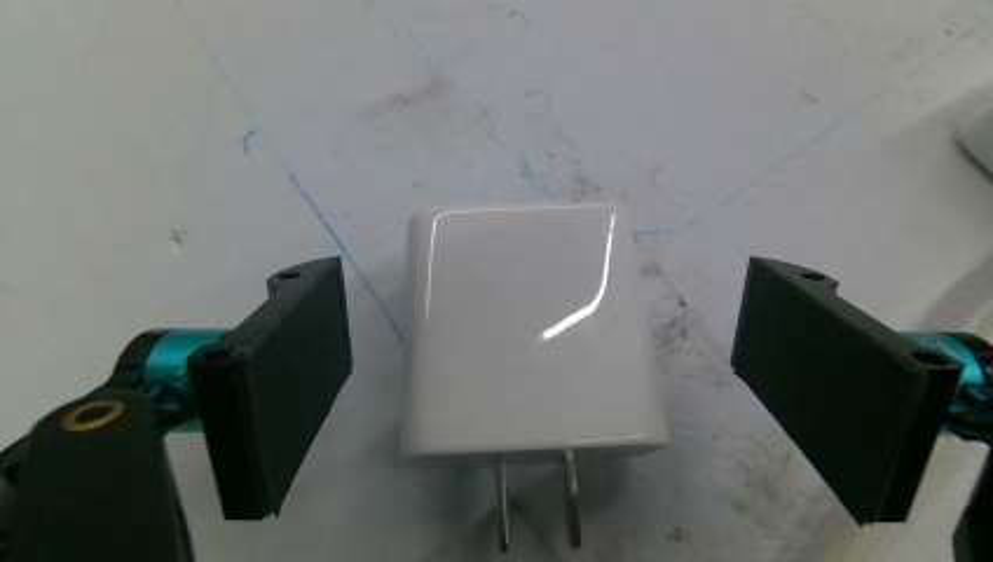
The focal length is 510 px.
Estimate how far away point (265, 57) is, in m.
0.16
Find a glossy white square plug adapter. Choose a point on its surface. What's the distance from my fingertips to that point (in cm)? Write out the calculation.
Where the fingertips would meet: at (540, 314), depth ~ 11.4 cm
Glossy white square plug adapter: at (532, 336), depth ~ 9.4 cm
Forward = object depth - fingertip depth = 9.4 - 11.4 = -2.0 cm
Right of the fingertips ~ -0.3 cm
Down from the fingertips ~ 0.3 cm
Distance = sqrt(forward**2 + right**2 + down**2) = sqrt((-2.0)**2 + (-0.3)**2 + 0.3**2) = 2.0 cm
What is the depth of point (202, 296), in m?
0.12
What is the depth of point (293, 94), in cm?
15.2
